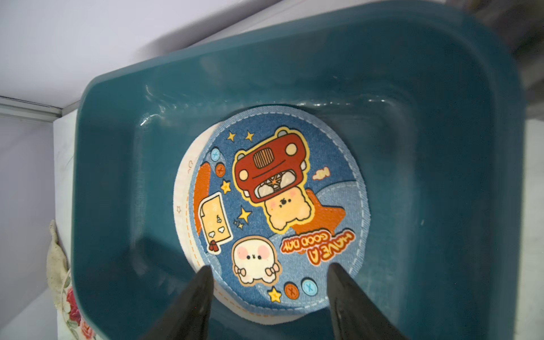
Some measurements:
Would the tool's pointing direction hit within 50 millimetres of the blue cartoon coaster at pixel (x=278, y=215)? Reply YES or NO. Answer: YES
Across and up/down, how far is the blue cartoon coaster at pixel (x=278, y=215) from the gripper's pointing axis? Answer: 8 millimetres right, then 22 millimetres down
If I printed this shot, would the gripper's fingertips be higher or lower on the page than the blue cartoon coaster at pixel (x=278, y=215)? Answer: lower
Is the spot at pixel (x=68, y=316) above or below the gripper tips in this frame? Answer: below
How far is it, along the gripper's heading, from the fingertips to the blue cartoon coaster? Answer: 69 millimetres
